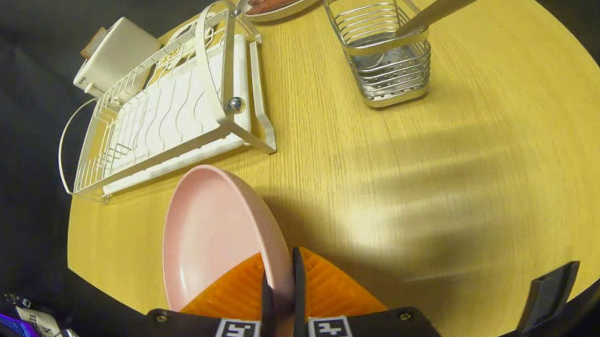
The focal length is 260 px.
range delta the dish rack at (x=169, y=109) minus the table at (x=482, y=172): 21.2 cm
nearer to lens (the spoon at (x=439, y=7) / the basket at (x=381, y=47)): the spoon
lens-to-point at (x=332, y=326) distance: 6.8 cm
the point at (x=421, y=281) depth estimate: 16.6 cm
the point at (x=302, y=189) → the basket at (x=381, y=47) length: 16.0 cm
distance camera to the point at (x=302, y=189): 24.5 cm
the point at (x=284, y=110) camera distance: 29.7 cm
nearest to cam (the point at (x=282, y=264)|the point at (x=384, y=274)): the point at (x=282, y=264)
